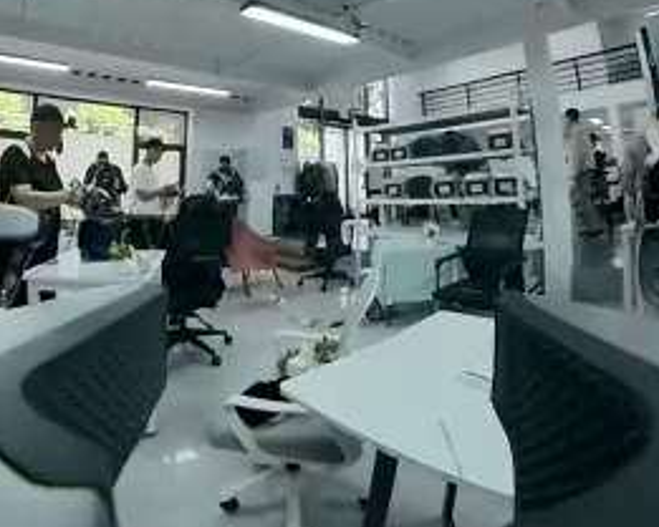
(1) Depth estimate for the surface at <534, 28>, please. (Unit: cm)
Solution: About 301.8 cm.
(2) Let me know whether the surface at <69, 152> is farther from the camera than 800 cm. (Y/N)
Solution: N.
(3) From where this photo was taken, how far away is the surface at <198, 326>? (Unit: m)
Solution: About 3.366 m.
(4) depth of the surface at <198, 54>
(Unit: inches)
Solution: About 161.0 in.
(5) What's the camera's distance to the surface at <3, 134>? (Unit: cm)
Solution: About 447.2 cm.
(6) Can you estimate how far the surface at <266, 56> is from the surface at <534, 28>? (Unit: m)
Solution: About 3.228 m.
